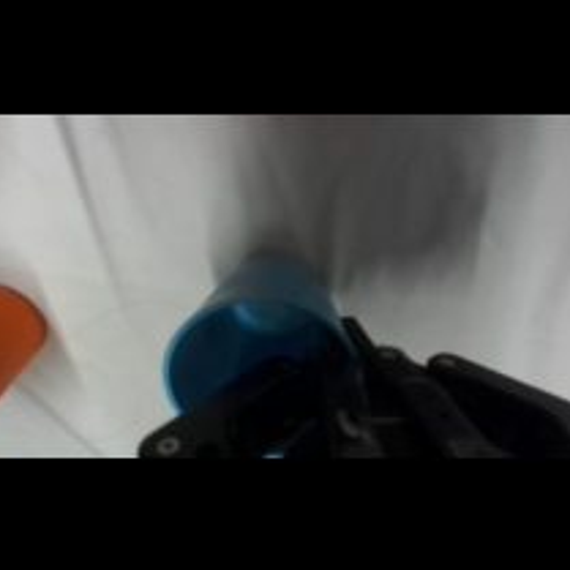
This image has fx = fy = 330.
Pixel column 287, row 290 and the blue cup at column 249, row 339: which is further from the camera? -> the blue cup at column 249, row 339
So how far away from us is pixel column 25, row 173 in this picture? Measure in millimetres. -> approx. 182 mm
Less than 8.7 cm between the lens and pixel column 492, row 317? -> no
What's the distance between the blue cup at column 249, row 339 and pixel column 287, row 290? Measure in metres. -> approx. 0.075 m
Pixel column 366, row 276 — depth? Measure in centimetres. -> approx. 19.5 cm
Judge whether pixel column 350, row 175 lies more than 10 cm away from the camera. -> yes
